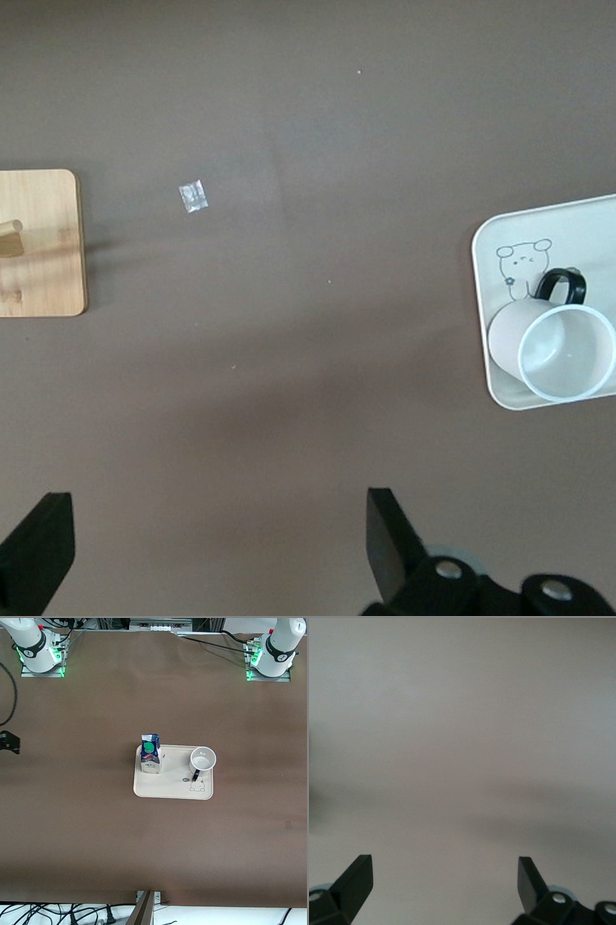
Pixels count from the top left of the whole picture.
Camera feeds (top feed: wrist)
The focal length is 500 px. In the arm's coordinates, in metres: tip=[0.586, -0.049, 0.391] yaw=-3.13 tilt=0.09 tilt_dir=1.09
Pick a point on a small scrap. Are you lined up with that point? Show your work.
Small scrap: pixel (192, 194)
Where the gripper would land: (260, 310)
Gap right in the picture ≈ -0.071 m
Gap up in the picture ≈ 0.128 m
Picture right, in the arm's axes = (cos(yaw), sin(yaw)) = (cos(-3.13), sin(-3.13)) = (-1.000, -0.012)
Picture up, in the arm's axes = (-sin(yaw), cos(yaw)) = (0.012, -1.000)
Move = gap right · picture right + gap up · picture up = -0.071 · (-1.000, -0.012) + 0.128 · (0.012, -1.000) = (0.073, -0.127) m
Goal = tip + move = (0.586, -0.049) + (0.073, -0.127) = (0.659, -0.176) m
Length of the move = √(0.073² + (-0.127)²) = 0.146 m
Lined up (within 0.02 m)? 0.146 ≥ 0.02, so no
